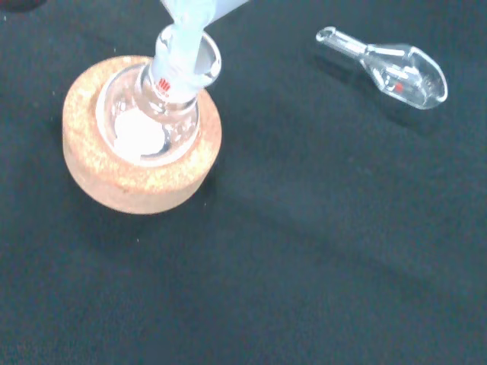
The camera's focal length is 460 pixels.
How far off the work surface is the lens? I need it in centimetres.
23.5
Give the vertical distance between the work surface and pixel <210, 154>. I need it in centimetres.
2.9
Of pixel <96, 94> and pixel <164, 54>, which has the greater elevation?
pixel <164, 54>
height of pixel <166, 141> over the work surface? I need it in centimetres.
3.5
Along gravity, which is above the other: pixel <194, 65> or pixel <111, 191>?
pixel <194, 65>
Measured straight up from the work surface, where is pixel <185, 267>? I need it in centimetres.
0.0
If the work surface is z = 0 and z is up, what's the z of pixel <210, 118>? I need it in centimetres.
2.9
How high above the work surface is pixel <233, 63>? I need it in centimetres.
0.0
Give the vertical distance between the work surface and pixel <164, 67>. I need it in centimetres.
8.2
